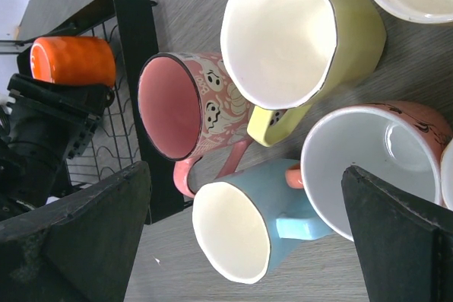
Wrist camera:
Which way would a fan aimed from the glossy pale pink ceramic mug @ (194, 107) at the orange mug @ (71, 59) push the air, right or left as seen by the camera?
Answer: Left.
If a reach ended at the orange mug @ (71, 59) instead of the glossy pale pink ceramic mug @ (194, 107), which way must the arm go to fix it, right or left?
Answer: Right.
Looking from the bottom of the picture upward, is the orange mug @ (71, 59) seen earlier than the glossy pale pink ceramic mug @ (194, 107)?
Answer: No.
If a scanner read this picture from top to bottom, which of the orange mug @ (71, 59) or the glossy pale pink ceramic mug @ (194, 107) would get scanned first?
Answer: The orange mug.
